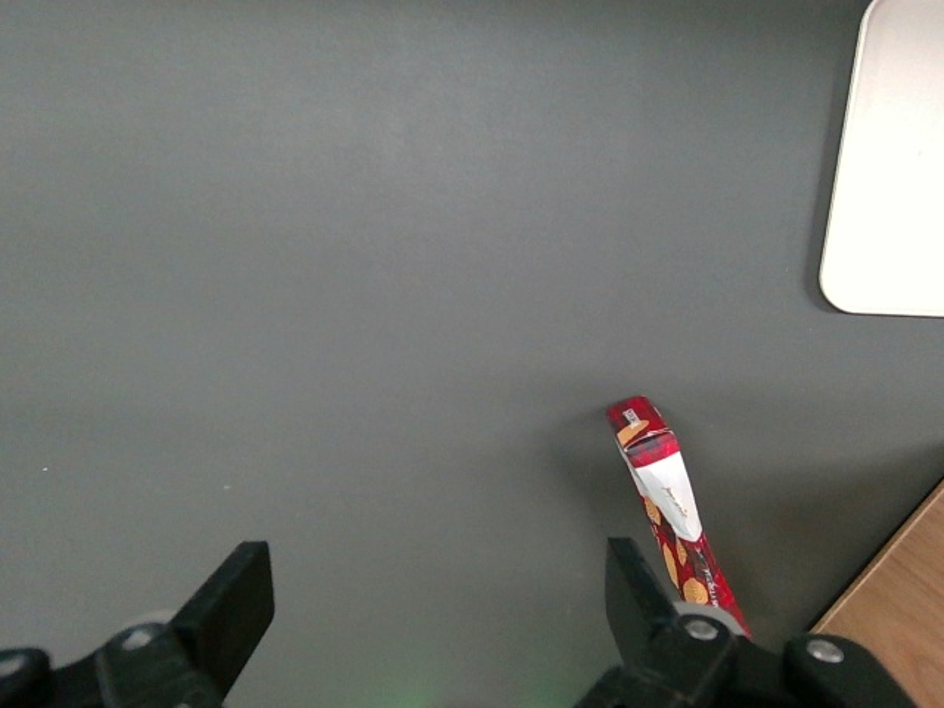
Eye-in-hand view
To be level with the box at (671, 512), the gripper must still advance 0.282 m.
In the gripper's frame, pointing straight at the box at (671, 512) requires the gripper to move down.
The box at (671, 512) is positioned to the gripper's right.
